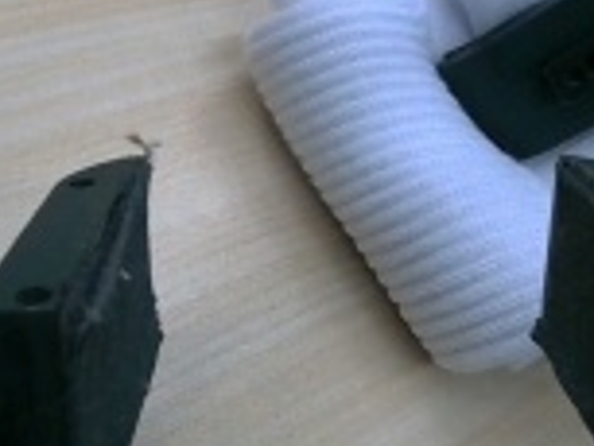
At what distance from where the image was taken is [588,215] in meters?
0.087

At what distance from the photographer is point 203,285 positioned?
14.4 centimetres

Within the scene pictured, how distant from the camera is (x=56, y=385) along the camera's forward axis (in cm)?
6.8

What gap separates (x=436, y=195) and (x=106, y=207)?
0.074 meters

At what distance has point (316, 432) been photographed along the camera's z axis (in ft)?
0.457

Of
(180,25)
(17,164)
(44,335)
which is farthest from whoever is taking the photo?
(180,25)

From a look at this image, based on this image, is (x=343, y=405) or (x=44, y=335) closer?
(x=44, y=335)

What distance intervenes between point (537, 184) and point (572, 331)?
0.064m

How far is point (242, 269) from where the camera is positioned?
149 mm

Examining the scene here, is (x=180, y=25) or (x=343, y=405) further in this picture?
(x=180, y=25)

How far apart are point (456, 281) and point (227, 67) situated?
65 mm

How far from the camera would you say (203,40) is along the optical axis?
0.171 meters

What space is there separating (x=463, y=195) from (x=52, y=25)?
3.28 inches

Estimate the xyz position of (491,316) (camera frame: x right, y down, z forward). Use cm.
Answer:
(3.2, 1.5, 14.1)

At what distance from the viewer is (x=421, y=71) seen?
0.151 meters

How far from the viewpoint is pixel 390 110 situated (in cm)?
14.7

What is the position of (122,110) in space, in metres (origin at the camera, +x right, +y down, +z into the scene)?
(-0.032, -0.021, 0.155)

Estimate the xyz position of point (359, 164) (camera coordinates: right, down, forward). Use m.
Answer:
(0.011, -0.010, 0.148)

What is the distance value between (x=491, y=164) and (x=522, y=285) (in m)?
0.023

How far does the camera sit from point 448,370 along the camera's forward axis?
0.508 ft

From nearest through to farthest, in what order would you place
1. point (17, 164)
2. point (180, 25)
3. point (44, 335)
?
point (44, 335) < point (17, 164) < point (180, 25)

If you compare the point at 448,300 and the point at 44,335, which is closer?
the point at 44,335
